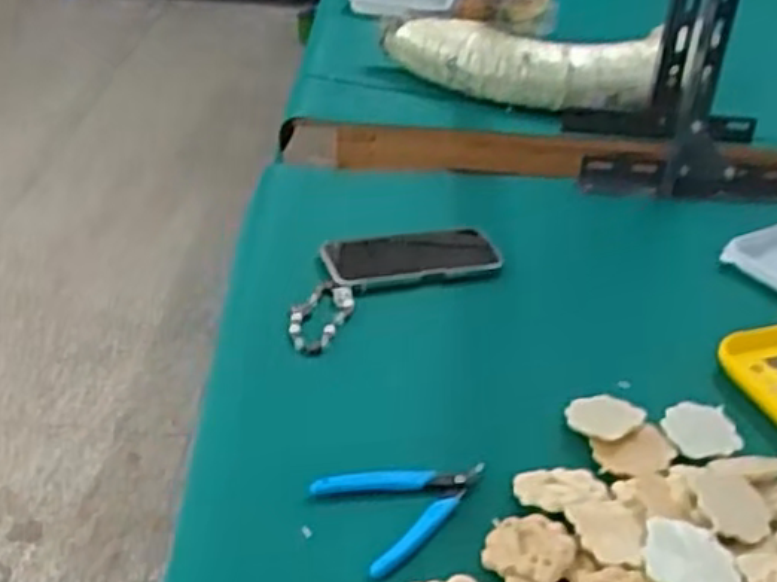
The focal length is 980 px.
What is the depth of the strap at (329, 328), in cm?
87.6
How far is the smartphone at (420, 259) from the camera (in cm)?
96.3
